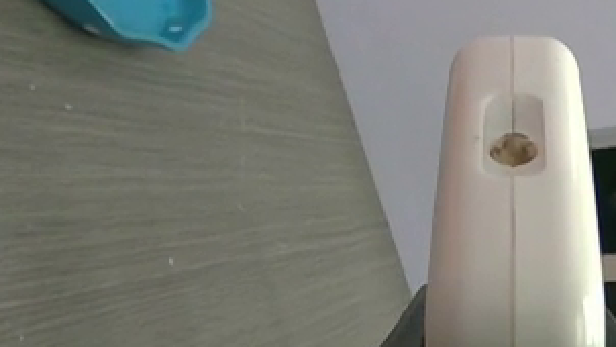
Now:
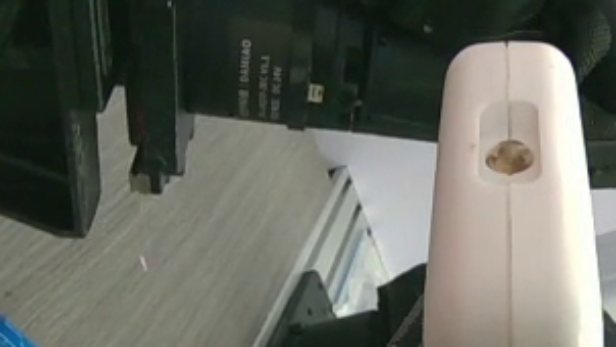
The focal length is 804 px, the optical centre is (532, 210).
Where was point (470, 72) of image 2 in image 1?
moved
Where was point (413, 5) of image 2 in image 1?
out of view
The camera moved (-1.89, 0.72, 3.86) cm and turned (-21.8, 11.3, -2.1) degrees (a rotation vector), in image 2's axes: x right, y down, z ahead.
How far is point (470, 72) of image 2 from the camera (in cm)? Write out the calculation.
In image 1: it moved, so can't triangulate
Depth ≈ 9.5 cm
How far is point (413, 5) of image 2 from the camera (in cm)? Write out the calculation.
In image 1: out of view, so can't triangulate
Depth ≈ 22.8 cm
